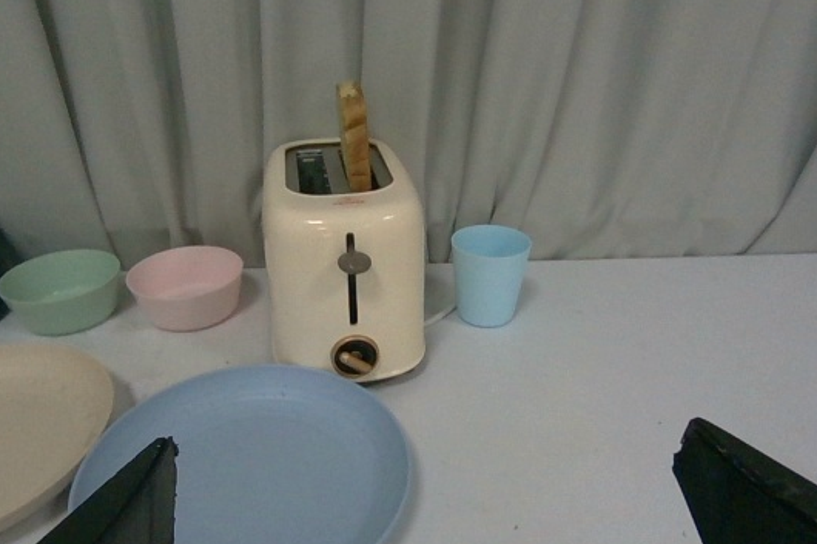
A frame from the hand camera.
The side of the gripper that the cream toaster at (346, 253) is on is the left.
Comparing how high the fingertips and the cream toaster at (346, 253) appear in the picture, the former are lower.
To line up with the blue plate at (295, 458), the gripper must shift left.
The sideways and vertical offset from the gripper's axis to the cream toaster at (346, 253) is 1.4 cm left and 12.6 cm down.
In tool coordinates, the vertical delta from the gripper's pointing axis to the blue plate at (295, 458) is 26.0 cm down.
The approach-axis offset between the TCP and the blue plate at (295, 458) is 26.3 cm.
